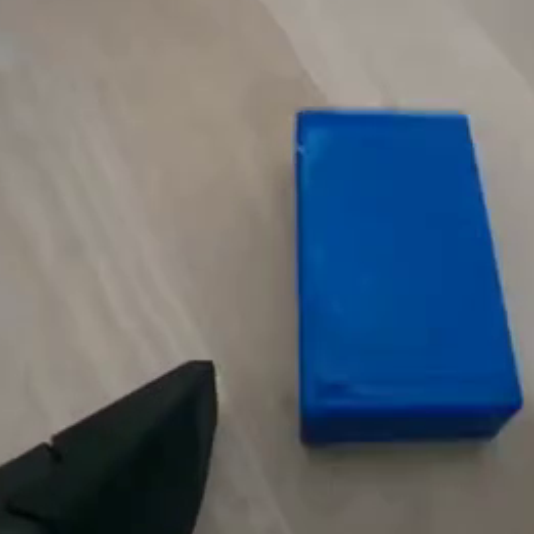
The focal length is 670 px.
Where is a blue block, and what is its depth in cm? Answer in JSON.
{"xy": [406, 350], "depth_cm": 10.6}
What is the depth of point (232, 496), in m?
0.109
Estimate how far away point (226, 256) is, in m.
0.132
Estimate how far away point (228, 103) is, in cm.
15.2
